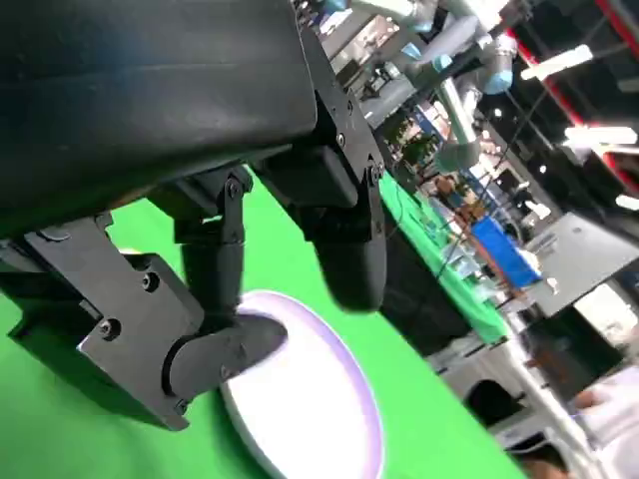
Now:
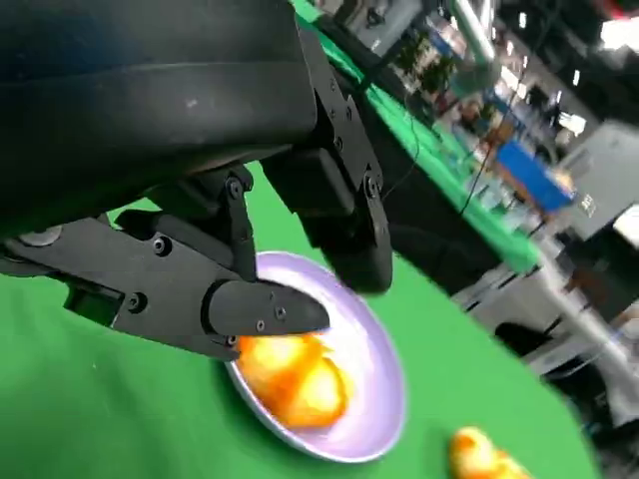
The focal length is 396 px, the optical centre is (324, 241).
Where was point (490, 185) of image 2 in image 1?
[464, 255]
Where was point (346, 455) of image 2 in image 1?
out of view
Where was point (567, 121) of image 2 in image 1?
[534, 205]
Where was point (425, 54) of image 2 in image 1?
[409, 129]
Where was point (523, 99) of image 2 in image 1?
[495, 180]
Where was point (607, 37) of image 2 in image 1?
[570, 138]
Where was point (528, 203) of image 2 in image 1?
[498, 277]
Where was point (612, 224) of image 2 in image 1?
[574, 304]
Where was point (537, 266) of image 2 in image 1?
[504, 338]
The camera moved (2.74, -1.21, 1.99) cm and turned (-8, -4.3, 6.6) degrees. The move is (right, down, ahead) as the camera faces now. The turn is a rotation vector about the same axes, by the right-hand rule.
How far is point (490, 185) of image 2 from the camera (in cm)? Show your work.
Match in image 1: (464, 255)
Lens distortion: small
With the camera's turn undone = (464, 255) rotated by (8, 4.3, -6.6) degrees = (497, 181)
Disparity in x = 497 - 490 = 7 px, too small to triangulate
Depth ≈ 103.9 cm
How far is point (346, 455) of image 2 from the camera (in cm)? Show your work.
Match in image 1: out of view, so can't triangulate
Depth ≈ 28.0 cm
